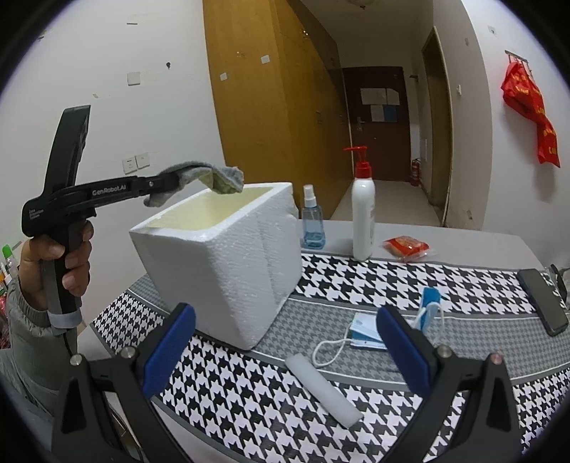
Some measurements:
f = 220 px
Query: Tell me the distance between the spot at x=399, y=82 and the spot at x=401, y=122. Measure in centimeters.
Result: 73.4
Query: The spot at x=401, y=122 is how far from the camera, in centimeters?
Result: 283.7
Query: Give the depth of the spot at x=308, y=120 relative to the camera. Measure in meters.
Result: 1.564
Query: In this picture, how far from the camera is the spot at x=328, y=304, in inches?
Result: 12.1
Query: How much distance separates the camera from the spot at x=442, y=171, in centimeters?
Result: 204.2
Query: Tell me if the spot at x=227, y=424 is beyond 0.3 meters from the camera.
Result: No
